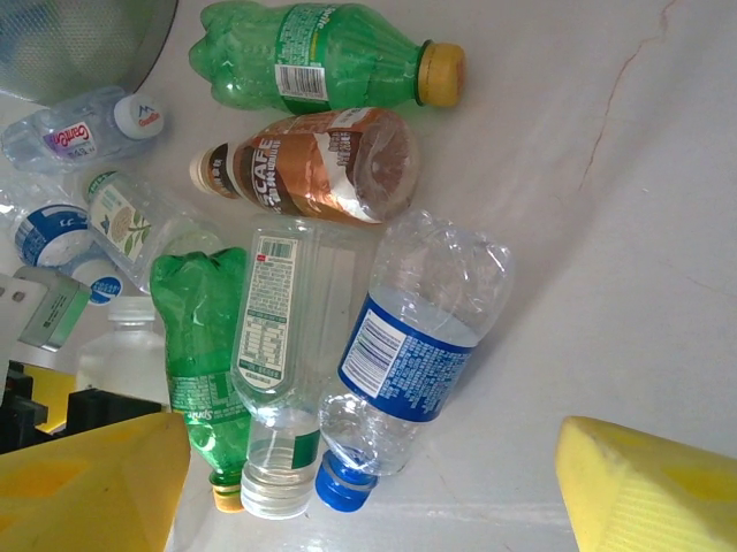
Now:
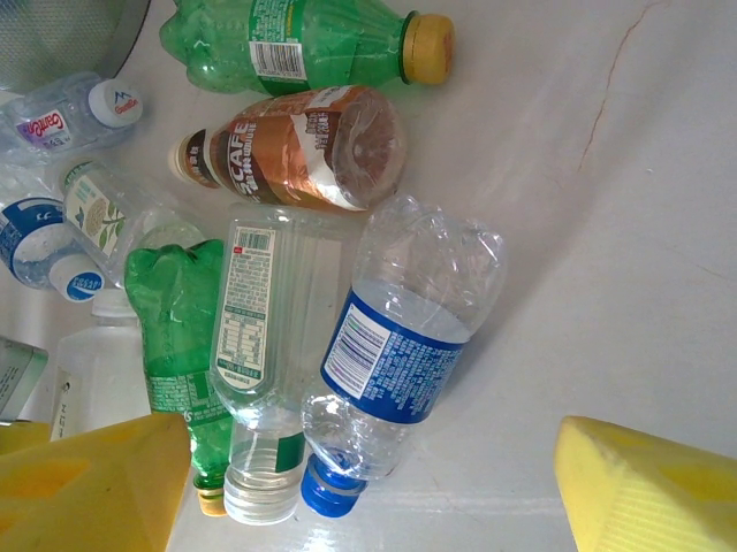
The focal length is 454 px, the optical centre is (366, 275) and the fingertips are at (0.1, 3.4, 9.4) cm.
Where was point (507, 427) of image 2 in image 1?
[511, 428]
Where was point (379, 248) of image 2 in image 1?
[396, 258]
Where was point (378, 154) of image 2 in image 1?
[393, 171]
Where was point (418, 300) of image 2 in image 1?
[432, 307]
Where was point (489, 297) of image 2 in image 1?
[497, 304]
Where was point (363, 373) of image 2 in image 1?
[379, 373]
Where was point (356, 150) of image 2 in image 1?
[374, 166]
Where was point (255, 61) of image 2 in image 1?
[279, 82]
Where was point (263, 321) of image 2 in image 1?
[284, 324]
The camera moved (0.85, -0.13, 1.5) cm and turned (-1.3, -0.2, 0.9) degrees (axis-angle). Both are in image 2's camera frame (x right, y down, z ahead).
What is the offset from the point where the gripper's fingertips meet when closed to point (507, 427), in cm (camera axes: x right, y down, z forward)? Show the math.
Match in image 1: (511, 428)
Lens distortion: small
Without the rotation = (511, 428) rotated by (1.3, 0.2, -0.9) degrees = (514, 414)
Disparity in y = 414 − 427 = -13 px
Pixels from centre = 414 − 275 = 139 px
Depth = (focal length × move down − pixels from centre × move ahead) ÷ disparity = (454 × (-0.13) − 139 × 1.5) ÷ (-13) = (-59.02 − 208.5) ÷ (-13) = -267.52 ÷ (-13) = 20.6 cm
Right of the camera = (x − centre x) × depth ÷ focal length = (507 − 366) × 20.6 ÷ 454 = 6.4 cm
Down from the camera = (y − centre y) × depth ÷ focal length = (427 − 275) × 20.6 ÷ 454 = 6.9 cm
Offset = (right, down, depth) − fingertips = (6.4, 6.9, 20.6) − (0.1, 3.4, 9.4) = (6.3, 3.5, 11.2) cm
Between the fingers? no
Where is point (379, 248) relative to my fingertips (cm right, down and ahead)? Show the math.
Match in image 1: (396, 258)
Lens distortion: small
Without the rotation = (396, 258) rotated by (1.3, 0.2, -0.9) degrees = (397, 247)
Disparity in x = 397 − 379 = 18 px
Pixels from centre = 397 − 366 = 31 px
Depth = (focal length × move right − pixels from centre × move ahead) ÷ disparity = (454 × 0.85 − 31 × 1.5) ÷ 18 = (385.9 − 46.5) ÷ 18 = 339.4 ÷ 18 = 18.9 cm
Right of the camera = (x − centre x) × depth ÷ focal length = (379 − 366) × 18.9 ÷ 454 = 0.5 cm
Down from the camera = (y − centre y) × depth ÷ focal length = (248 − 275) × 18.9 ÷ 454 = -1.1 cm
Offset = (right, down, depth) − fingertips = (0.5, -1.1, 18.9) − (0.1, 3.4, 9.4) = (0.4, -4.5, 9.5) cm
Between the fingers? no
